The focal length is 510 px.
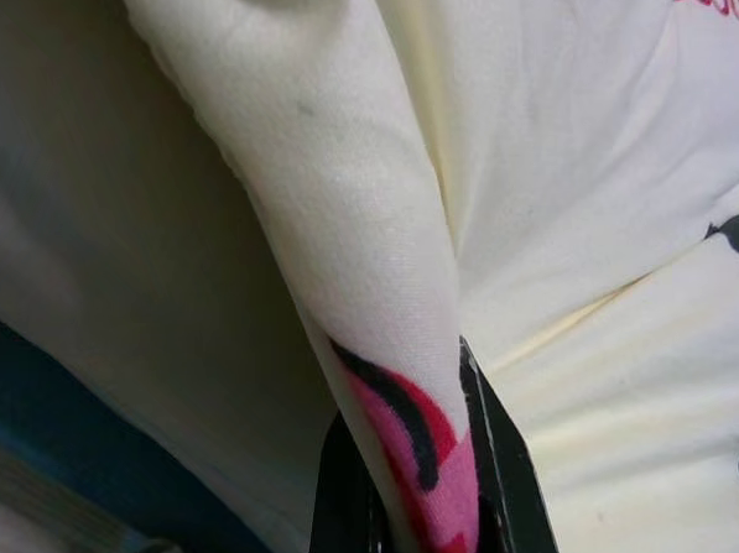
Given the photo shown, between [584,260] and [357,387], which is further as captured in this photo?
[584,260]

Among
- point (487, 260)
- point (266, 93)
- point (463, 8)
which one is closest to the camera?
point (266, 93)

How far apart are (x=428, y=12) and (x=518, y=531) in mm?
75

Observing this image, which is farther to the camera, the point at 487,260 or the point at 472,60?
the point at 487,260

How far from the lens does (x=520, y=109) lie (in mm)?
95

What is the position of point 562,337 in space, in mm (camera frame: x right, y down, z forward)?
(47, 15, 120)

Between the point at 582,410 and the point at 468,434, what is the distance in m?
0.065

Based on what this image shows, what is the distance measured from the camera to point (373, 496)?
0.064 meters

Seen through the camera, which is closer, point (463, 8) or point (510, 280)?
point (463, 8)

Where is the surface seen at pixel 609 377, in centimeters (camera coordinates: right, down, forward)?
(5.8, 2.5, 12.1)

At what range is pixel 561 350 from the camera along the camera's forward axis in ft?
0.391

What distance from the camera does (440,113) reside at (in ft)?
0.272

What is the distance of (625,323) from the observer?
126 millimetres

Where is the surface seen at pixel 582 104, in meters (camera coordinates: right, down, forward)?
(0.047, -0.038, 0.110)

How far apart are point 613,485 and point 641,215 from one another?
0.069 metres

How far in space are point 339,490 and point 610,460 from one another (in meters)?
0.080

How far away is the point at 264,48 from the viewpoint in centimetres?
5.8

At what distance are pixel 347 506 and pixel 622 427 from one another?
85 mm

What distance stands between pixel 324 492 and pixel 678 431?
10.7 cm

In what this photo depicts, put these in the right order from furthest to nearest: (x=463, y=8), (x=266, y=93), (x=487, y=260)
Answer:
(x=487, y=260) → (x=463, y=8) → (x=266, y=93)

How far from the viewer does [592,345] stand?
0.121 meters

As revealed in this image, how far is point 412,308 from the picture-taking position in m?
0.060

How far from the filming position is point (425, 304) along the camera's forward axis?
61 mm
